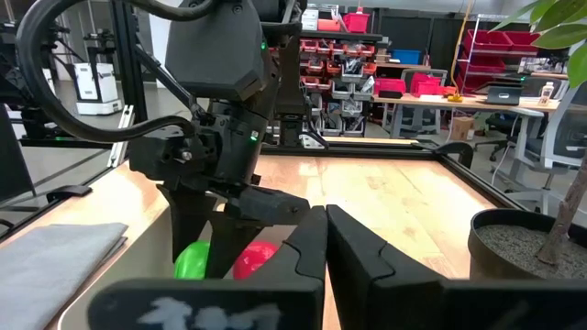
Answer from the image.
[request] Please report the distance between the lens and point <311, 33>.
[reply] ~197.2 centimetres
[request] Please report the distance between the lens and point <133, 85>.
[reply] ~64.3 centimetres
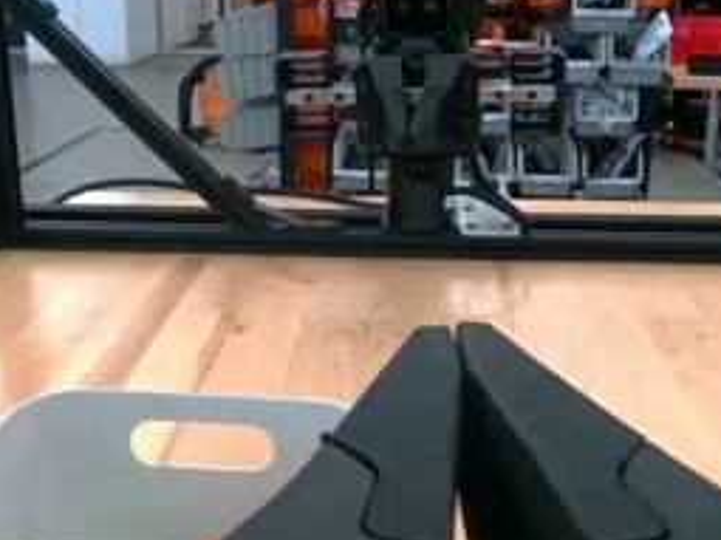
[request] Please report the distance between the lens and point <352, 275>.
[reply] ~70.6 centimetres
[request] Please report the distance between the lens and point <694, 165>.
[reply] ~339.2 centimetres
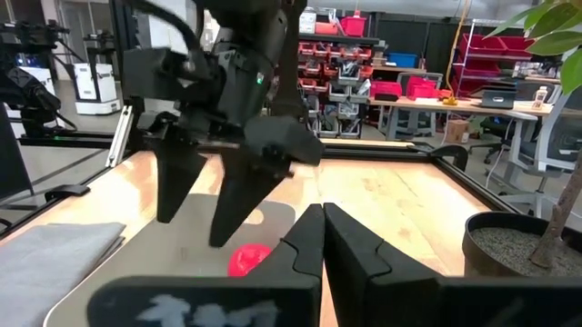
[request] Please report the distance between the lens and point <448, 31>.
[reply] ~349.8 centimetres
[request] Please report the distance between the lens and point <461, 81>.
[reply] ~359.3 centimetres
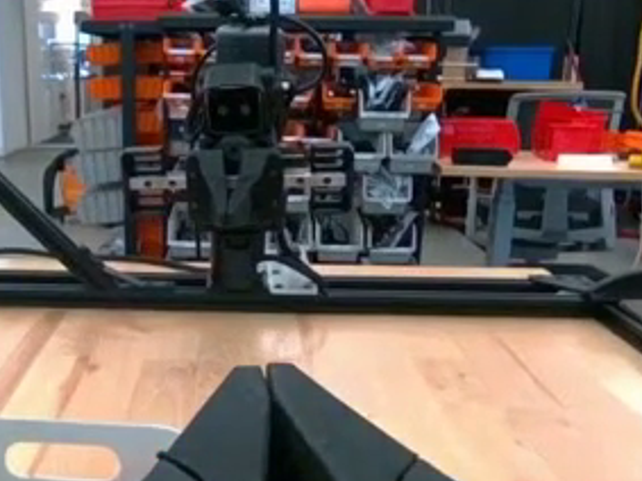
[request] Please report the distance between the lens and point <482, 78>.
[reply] ~367.0 centimetres
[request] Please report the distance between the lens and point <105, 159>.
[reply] ~262.1 centimetres
